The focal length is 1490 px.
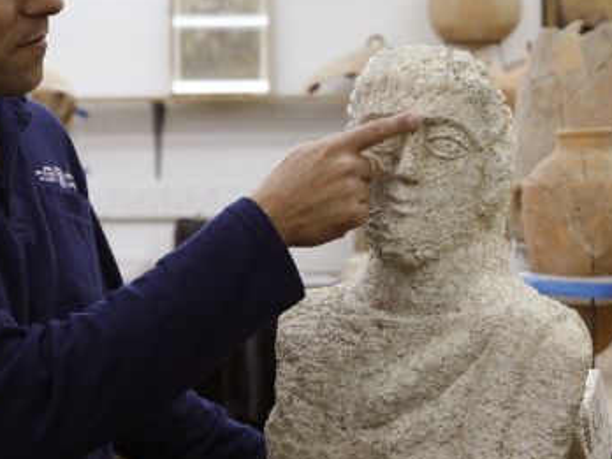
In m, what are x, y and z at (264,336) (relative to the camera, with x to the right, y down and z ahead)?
(-0.15, 0.38, 5.35)

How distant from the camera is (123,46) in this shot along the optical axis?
795 cm

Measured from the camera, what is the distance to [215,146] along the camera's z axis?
806 centimetres

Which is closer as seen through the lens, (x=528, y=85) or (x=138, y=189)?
(x=528, y=85)

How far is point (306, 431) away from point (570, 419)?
1.39 feet

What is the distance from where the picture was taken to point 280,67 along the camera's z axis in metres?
7.91

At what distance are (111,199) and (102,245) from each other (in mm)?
5545

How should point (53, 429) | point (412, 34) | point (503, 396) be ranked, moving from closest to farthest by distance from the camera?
1. point (53, 429)
2. point (503, 396)
3. point (412, 34)

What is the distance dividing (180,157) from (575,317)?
5811mm

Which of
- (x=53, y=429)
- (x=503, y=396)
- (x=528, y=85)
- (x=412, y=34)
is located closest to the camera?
(x=53, y=429)

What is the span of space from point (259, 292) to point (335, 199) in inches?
7.1

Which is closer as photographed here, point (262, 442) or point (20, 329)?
point (20, 329)

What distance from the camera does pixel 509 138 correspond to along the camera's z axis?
7.93 ft

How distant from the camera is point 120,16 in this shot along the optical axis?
313 inches

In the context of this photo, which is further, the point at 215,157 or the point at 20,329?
the point at 215,157

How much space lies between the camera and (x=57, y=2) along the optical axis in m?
2.09

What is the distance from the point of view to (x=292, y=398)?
2.43 m

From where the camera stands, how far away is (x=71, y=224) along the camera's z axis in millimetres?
2348

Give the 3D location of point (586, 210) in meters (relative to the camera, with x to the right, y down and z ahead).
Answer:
(0.84, -0.06, 4.44)

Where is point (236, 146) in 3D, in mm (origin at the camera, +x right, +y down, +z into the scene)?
(-372, -445, 8051)

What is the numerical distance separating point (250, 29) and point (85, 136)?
3.59 feet

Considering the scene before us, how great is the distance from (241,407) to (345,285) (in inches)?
113

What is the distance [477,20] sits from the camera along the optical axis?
745cm
